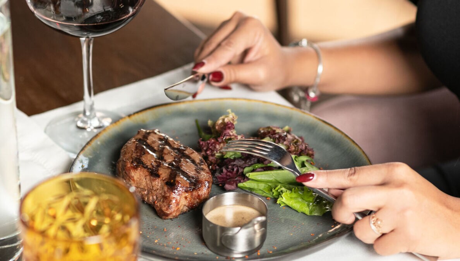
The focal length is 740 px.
> I'm wondering whether the metal sauce cup is less wide than 3 centimetres.
no
